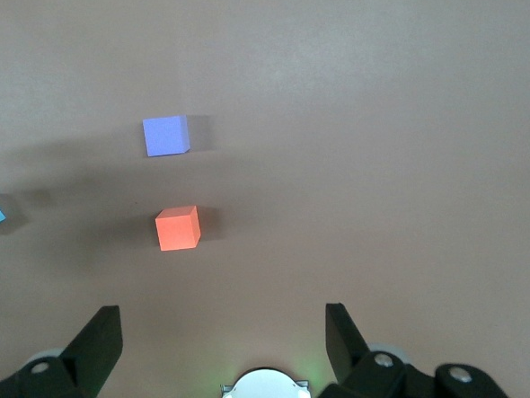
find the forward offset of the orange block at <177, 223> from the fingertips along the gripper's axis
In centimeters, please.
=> 42.5 centimeters
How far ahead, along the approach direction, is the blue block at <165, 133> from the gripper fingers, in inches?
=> 15.9 inches
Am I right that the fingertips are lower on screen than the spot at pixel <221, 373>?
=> no
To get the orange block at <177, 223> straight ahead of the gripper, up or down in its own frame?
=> down
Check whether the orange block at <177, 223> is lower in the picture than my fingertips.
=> no
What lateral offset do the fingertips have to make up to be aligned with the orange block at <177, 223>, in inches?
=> left by 4.0 inches
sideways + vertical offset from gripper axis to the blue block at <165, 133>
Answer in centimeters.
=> left by 11.4 centimeters, up by 9.4 centimeters
